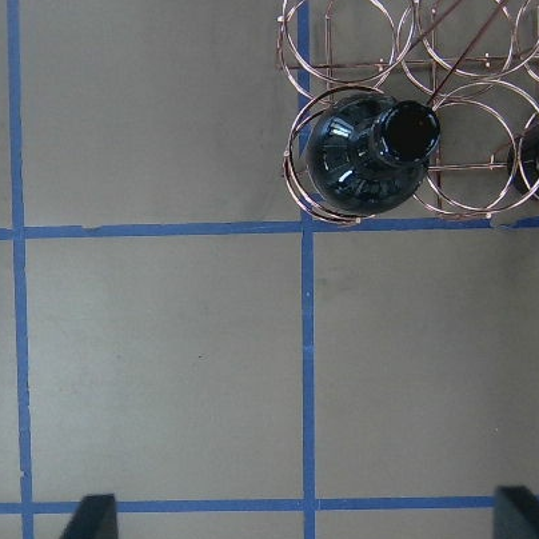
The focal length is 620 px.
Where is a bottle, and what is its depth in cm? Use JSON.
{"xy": [372, 143], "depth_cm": 27.7}
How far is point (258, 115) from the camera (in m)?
0.516
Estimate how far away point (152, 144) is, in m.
0.518
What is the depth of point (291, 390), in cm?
52.7
